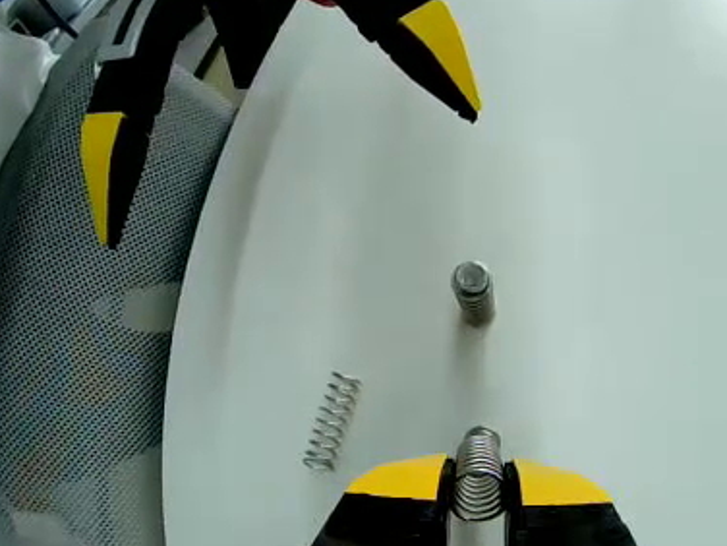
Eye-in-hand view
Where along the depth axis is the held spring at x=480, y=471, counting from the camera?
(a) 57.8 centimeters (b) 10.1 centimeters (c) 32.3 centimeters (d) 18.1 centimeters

(b)

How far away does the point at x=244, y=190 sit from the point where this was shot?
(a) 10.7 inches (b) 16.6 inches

(a)

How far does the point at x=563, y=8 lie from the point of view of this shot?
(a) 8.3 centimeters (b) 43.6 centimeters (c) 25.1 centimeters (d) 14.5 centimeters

(c)

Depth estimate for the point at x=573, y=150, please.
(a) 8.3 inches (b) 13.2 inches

(a)

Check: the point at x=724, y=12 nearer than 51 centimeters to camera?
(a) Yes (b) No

(a)

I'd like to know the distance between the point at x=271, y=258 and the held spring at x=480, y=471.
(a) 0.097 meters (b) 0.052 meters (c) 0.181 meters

(c)

